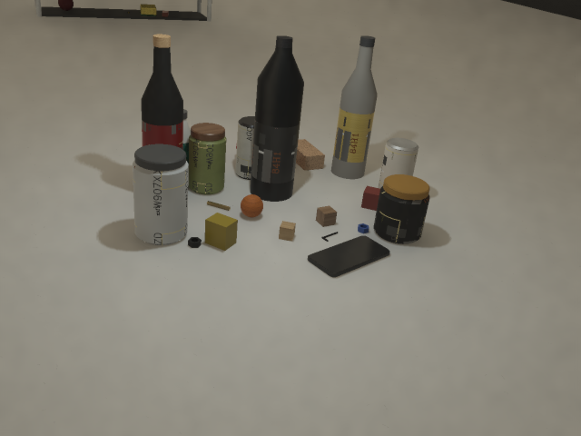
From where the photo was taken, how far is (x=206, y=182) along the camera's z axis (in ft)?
3.768

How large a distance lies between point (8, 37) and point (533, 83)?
2015mm

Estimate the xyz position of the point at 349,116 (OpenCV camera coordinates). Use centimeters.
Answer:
(12.6, -21.4, 124.2)

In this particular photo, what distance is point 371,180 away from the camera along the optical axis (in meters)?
1.310

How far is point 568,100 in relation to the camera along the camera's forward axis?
2.128 metres

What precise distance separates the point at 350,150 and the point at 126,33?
60.71 inches

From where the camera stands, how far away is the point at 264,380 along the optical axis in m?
0.726

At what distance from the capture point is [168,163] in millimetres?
916

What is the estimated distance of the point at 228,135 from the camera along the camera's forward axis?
1474 mm

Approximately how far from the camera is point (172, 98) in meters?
1.049

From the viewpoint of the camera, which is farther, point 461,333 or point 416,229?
point 416,229

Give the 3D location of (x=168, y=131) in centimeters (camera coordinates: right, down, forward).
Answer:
(-22.2, -15.8, 106.8)

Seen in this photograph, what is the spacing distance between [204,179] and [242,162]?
0.117 meters

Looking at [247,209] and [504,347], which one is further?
[247,209]

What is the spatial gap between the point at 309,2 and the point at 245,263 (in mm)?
3173

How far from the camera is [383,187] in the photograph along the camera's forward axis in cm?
105.3

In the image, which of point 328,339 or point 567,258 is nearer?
point 328,339

